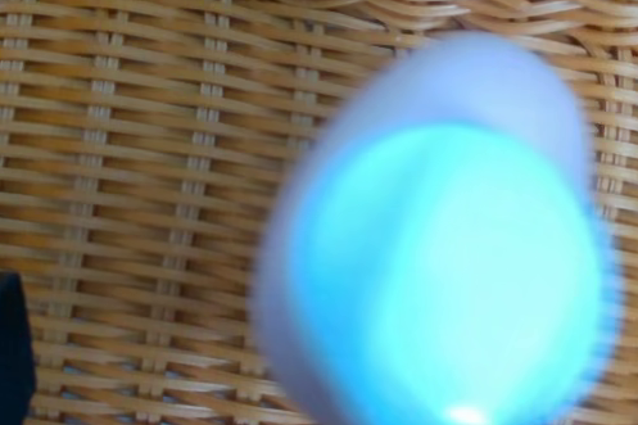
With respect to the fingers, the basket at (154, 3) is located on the left.
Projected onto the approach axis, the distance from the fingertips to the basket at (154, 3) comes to 9 centimetres.
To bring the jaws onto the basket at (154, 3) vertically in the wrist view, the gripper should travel 3 centimetres up.
